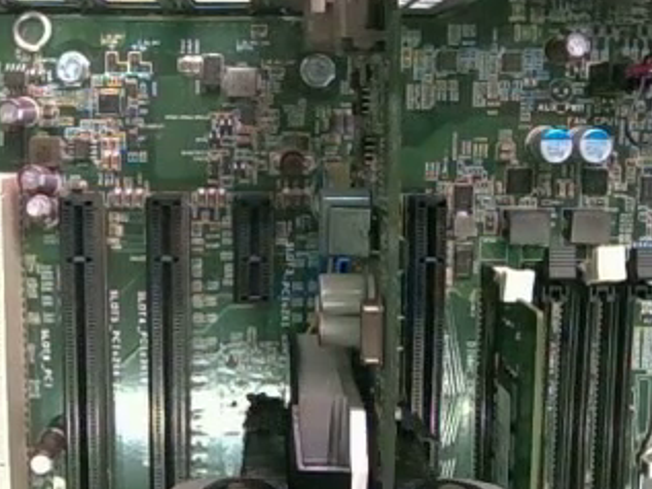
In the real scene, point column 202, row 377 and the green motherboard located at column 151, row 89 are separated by 7 cm, point to point.
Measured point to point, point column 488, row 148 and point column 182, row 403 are 10 cm apart.
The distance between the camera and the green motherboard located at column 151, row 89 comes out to 19 cm.
